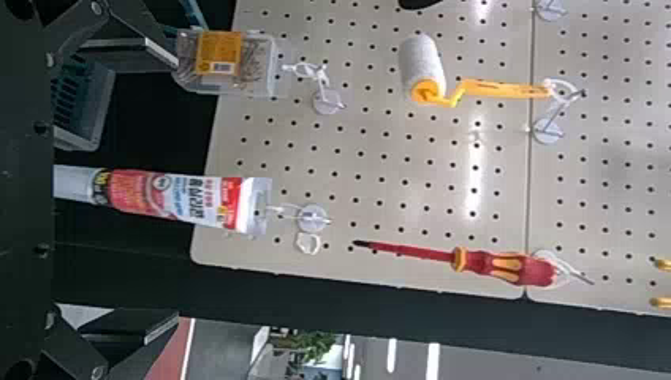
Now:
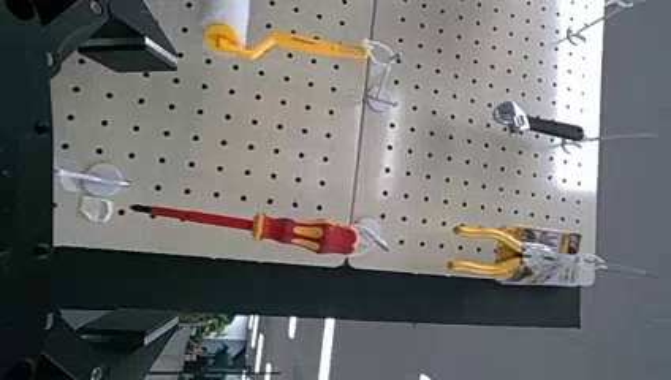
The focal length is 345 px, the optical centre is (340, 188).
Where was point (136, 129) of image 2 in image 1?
[335, 174]
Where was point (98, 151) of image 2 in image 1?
[307, 194]
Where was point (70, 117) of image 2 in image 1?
[287, 168]
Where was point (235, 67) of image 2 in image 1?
[410, 114]
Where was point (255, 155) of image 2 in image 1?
[432, 193]
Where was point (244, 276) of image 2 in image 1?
[421, 304]
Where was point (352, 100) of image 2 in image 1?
[518, 135]
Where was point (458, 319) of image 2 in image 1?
[655, 365]
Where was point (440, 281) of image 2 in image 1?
[624, 318]
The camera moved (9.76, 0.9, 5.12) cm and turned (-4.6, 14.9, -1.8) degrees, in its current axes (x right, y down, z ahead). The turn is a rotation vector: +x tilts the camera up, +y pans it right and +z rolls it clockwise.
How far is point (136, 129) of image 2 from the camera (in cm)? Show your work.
Match in image 1: (335, 174)
Lens distortion: small
Without the rotation = (335, 174) rotated by (4.6, -14.9, 1.8) degrees = (243, 143)
Parallax in x = 243 − 136 = 107 px
Pixels from centre = 243 − 340 = -97 px
Depth = (focal length × move right − pixels from centre × move ahead) / parallax = (345 × 9.76 − (-97) × 5.12) / 107 = (3367.2 − (-496.64)) / 107 = 3863.84 / 107 = 36.1 cm
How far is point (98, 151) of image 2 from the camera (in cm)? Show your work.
Match in image 1: (307, 194)
Lens distortion: small
Without the rotation = (307, 194) rotated by (4.6, -14.9, 1.8) degrees = (212, 163)
Parallax in x = 212 − 98 = 114 px
Pixels from centre = 212 − 340 = -128 px
Depth = (focal length × move right − pixels from centre × move ahead) / parallax = (345 × 9.76 − (-128) × 5.12) / 114 = (3367.2 − (-655.36)) / 114 = 4022.56 / 114 = 35.3 cm
